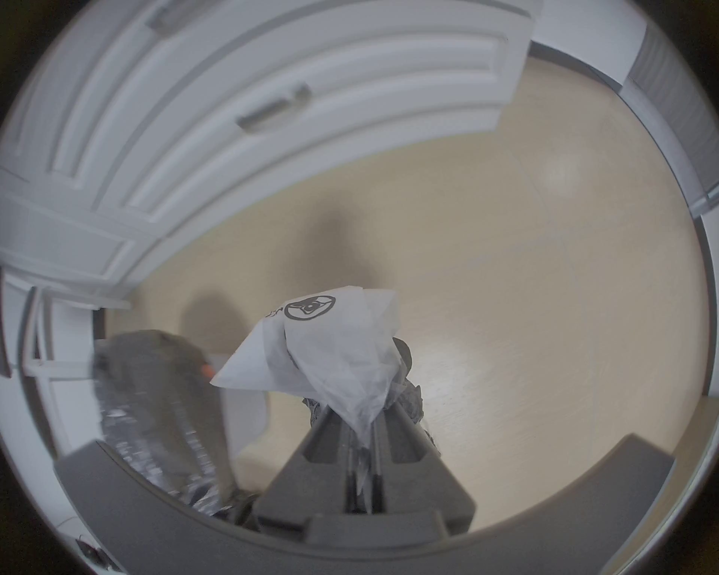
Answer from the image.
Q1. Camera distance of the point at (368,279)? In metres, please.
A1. 0.302 m

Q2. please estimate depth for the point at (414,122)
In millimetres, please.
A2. 269 mm

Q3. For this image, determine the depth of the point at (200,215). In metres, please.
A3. 0.337 m

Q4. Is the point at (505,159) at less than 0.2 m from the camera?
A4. no

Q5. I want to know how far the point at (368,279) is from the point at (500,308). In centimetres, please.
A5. 21.0 cm

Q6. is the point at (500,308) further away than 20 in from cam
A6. no

